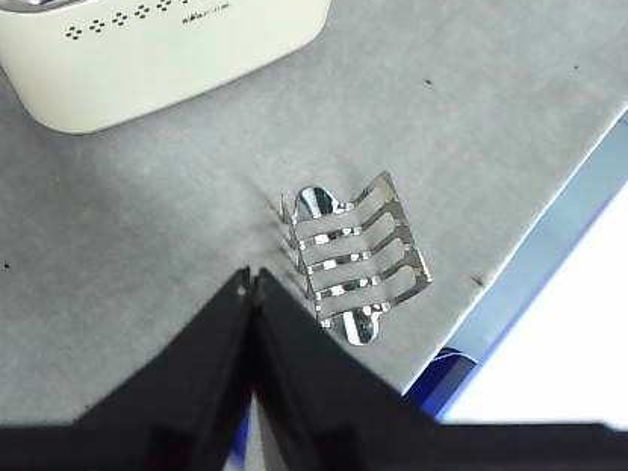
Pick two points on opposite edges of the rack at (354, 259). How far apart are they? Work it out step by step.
Actual size: about 9.4 cm
Opposite edges: (330, 193), (380, 316)
Apparent size = sqrt((380 - 330)^2 + (316 - 193)^2) = 133 px
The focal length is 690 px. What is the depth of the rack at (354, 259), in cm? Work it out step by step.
Distance = focal length * actual size / apparent size = 690 * 9.4 / 133 = 48.8 cm
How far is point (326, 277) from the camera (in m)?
0.485
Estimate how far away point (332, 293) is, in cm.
48.1
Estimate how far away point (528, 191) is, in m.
0.521
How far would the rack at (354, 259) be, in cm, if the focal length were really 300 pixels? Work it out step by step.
Distance = focal length * actual size / apparent size = 300 * 9.4 / 133 = 21.2 cm
